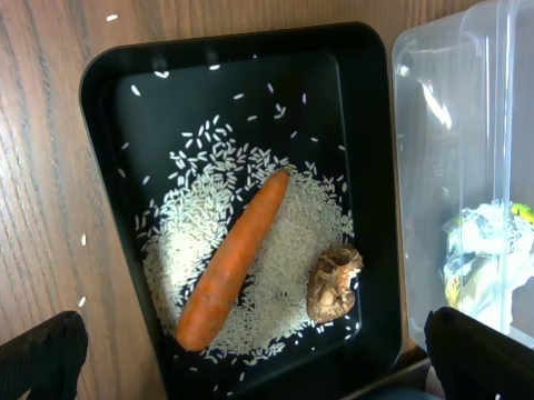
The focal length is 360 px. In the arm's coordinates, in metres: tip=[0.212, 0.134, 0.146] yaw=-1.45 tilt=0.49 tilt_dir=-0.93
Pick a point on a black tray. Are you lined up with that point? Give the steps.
Black tray: pixel (323, 61)
Going straight down, the gripper lands at: (154, 206)
Offset right in the picture ≈ 0.122 m
Offset up in the picture ≈ 0.096 m
Picture right, in the arm's axes = (cos(yaw), sin(yaw)) = (cos(-1.45), sin(-1.45)) = (0.121, -0.993)
Picture up, in the arm's axes = (-sin(yaw), cos(yaw)) = (0.993, 0.121)
Move = offset right · picture right + offset up · picture up = 0.122 · (0.121, -0.993) + 0.096 · (0.993, 0.121) = (0.110, -0.110) m
Target = tip + move = (0.212, 0.134) + (0.110, -0.110) = (0.322, 0.024) m
Length of the move = √(0.110² + (-0.110)²) = 0.156 m
Lined up (within 0.02 m)? 0.156 ≥ 0.02, so no
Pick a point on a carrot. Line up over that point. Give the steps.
Carrot: pixel (211, 300)
Going straight down, the gripper lands at: (154, 206)
Offset right in the picture ≈ 0.029 m
Offset up in the picture ≈ -0.060 m
Picture right, in the arm's axes = (cos(yaw), sin(yaw)) = (cos(-1.45), sin(-1.45)) = (0.121, -0.993)
Picture up, in the arm's axes = (-sin(yaw), cos(yaw)) = (0.993, 0.121)
Move = offset right · picture right + offset up · picture up = 0.029 · (0.121, -0.993) + (-0.060) · (0.993, 0.121) = (-0.056, -0.036) m
Target = tip + move = (0.212, 0.134) + (-0.056, -0.036) = (0.156, 0.098) m
Length of the move = √((-0.056)² + (-0.036)²) = 0.067 m
Lined up before moving (within 0.02 m)? 0.067 ≥ 0.02, so no
